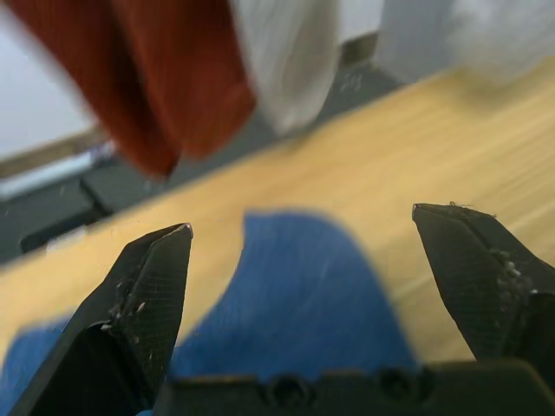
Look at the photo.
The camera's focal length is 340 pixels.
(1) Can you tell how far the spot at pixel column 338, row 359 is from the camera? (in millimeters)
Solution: Around 137 mm.
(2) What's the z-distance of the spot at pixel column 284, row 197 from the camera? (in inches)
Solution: Its depth is about 7.2 in.
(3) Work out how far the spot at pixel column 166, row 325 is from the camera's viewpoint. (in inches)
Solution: It's about 3.0 in away.
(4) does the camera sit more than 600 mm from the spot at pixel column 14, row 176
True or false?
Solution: True.
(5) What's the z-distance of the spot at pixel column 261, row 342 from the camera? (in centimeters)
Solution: About 14.1 cm.
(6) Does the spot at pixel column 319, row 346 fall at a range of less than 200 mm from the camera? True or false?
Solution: True.
